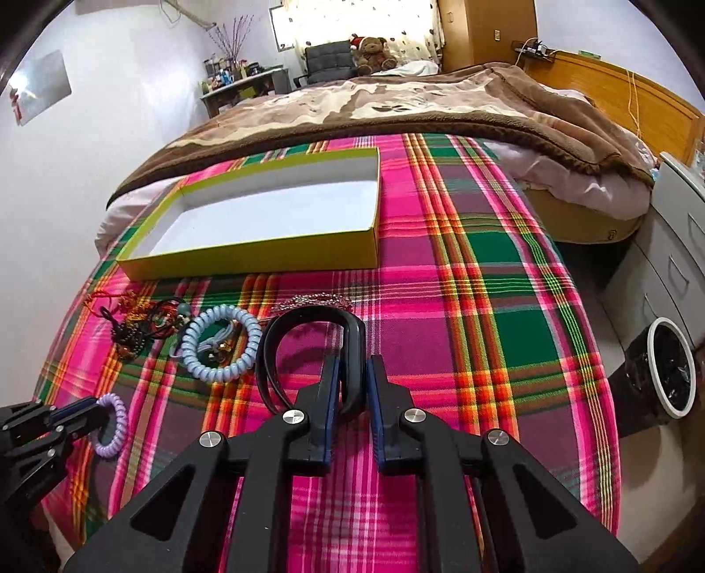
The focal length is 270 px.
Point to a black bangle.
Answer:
(315, 348)

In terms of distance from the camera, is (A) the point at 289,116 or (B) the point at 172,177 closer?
(B) the point at 172,177

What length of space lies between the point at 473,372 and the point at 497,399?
0.065 ft

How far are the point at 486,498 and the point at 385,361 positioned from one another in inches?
3.84

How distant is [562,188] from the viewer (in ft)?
1.408

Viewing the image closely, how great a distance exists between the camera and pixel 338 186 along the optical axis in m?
0.269

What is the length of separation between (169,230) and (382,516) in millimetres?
368

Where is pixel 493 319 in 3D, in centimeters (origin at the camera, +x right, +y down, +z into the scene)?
(8.5, 1.4, 14.6)

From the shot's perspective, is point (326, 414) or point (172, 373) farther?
point (172, 373)

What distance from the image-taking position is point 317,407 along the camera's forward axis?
8.1 cm

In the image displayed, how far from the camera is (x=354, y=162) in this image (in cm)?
26.5

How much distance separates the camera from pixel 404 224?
8.36 inches

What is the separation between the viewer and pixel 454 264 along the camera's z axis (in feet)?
0.579

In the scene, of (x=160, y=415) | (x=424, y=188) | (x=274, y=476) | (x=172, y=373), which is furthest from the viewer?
(x=424, y=188)

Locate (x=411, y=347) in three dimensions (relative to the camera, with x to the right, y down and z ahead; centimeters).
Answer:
(3.4, 2.9, 14.5)

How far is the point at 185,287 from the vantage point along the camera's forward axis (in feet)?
0.682

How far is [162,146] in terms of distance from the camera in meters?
1.394

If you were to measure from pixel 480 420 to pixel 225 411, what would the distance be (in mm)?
138
